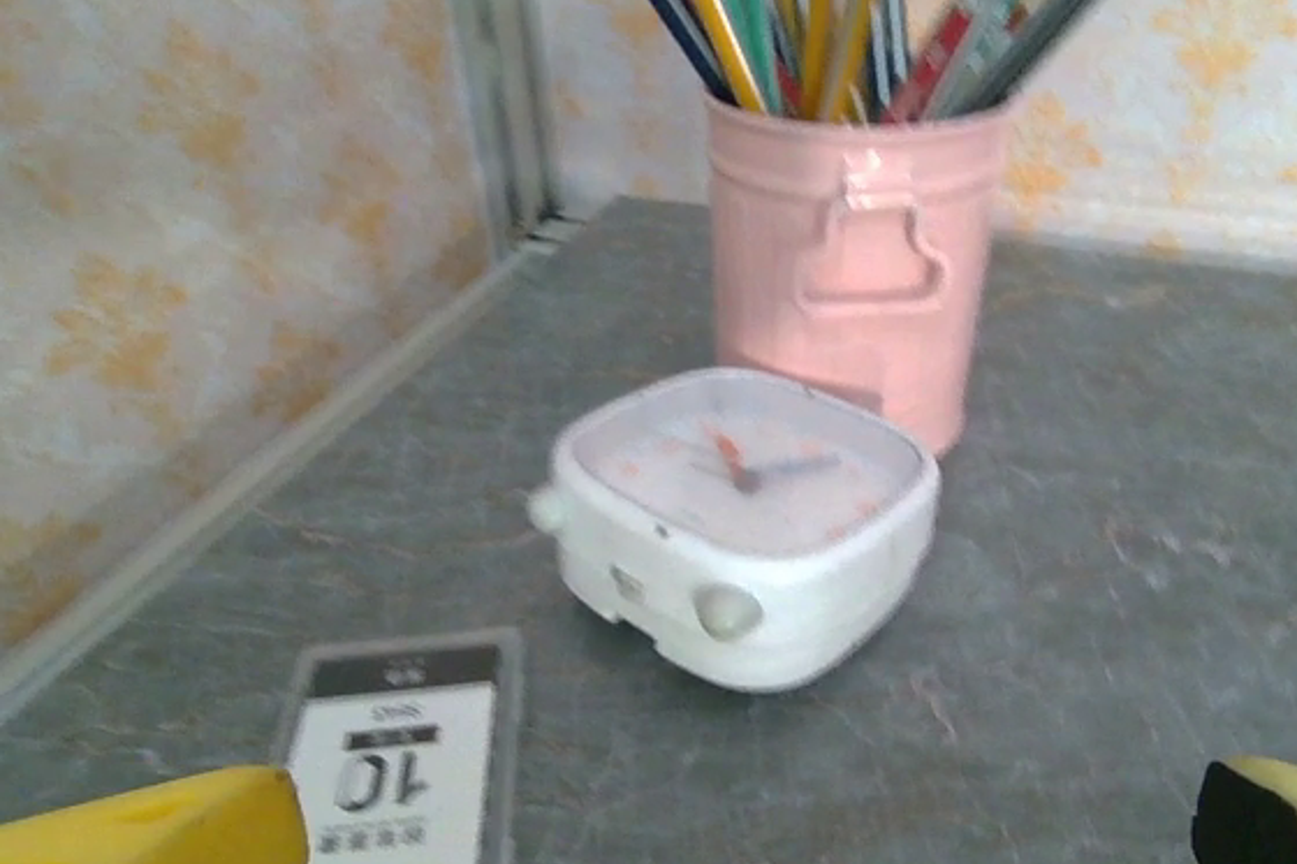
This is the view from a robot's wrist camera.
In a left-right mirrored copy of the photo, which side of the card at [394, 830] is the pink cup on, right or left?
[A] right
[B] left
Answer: [B]
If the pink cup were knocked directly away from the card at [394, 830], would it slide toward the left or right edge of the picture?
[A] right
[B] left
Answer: [A]
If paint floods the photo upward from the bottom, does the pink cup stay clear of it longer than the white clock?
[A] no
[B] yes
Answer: [B]
